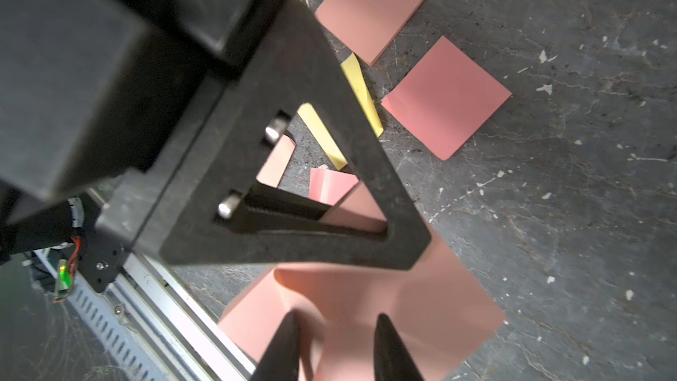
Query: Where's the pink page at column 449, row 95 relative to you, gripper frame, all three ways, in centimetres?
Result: 9.3 cm right, 3.2 cm up, 18.0 cm forward.
